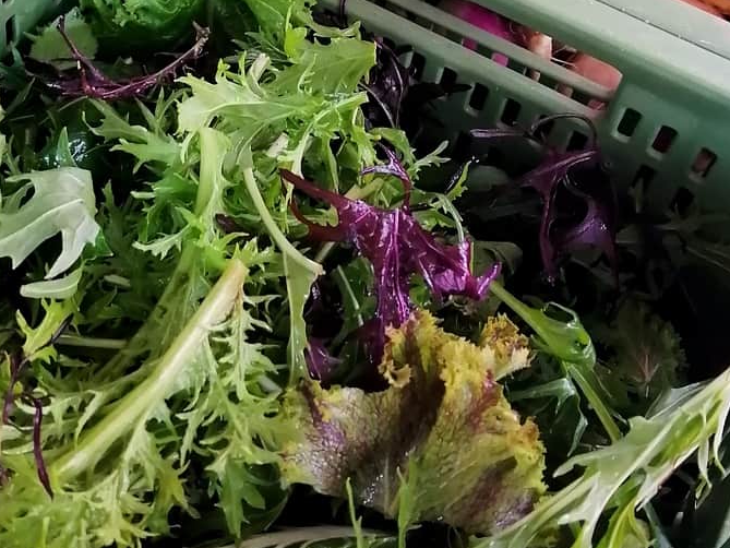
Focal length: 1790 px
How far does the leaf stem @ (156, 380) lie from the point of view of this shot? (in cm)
around 54.2 centimeters
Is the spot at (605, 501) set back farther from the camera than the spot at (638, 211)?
no
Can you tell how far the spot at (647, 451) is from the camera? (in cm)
around 54.1 centimeters
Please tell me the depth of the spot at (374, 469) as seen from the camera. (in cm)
around 56.0 centimeters
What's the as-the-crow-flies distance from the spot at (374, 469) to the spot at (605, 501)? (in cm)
around 7.1 centimeters
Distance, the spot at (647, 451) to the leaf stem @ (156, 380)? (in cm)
around 15.0 centimeters
